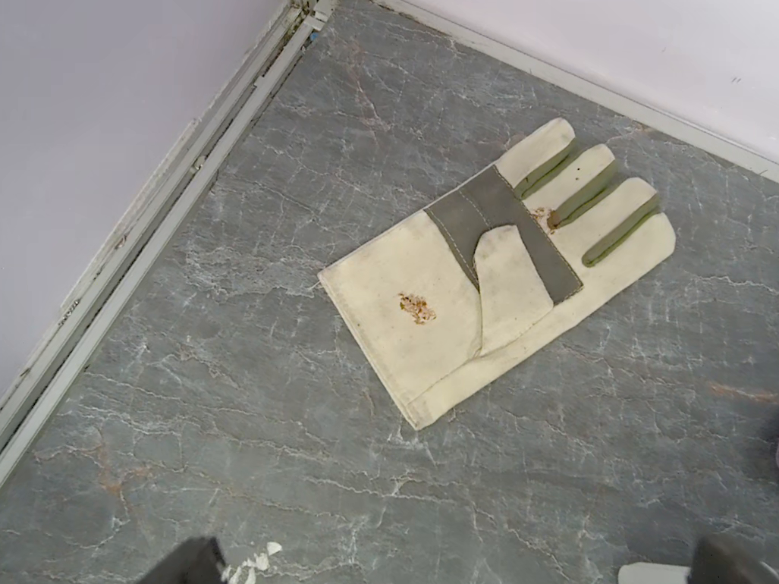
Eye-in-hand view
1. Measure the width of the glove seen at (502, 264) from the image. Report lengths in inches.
5.2 in
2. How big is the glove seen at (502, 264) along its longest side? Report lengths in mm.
252 mm
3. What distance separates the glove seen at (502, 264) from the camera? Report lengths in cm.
38.6 cm
